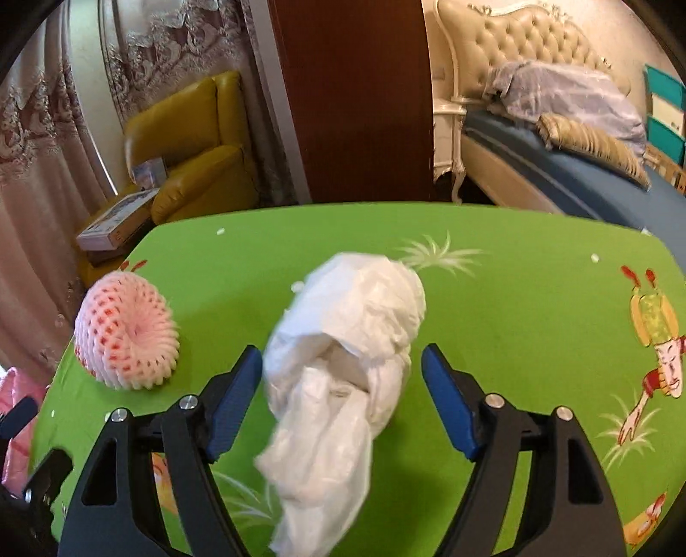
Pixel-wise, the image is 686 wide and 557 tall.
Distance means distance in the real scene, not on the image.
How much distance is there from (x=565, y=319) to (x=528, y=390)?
0.211ft

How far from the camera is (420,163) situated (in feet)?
1.598

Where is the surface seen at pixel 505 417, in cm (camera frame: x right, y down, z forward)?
(4.9, 4.0, 6.0)

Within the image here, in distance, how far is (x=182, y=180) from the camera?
0.714 metres

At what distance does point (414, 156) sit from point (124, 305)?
0.524 m

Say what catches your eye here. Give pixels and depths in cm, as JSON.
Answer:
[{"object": "crumpled white bag", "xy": [343, 365], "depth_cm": 8.6}]

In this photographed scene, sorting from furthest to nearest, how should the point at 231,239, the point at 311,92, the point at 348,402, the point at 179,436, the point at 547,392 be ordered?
the point at 311,92, the point at 231,239, the point at 547,392, the point at 348,402, the point at 179,436

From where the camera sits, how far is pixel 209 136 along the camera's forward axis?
1028 mm

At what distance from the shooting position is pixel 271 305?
18.6 cm

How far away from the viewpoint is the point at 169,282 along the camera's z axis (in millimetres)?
231

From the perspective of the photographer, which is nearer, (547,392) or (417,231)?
(547,392)

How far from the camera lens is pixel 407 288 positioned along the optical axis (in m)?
0.099

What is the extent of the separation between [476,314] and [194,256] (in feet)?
0.888

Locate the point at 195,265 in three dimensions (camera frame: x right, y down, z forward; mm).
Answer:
(-151, -17, 241)

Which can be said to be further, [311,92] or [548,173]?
[548,173]

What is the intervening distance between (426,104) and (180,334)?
0.522 m

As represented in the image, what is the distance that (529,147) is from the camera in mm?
795

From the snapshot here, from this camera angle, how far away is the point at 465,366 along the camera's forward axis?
0.427 ft
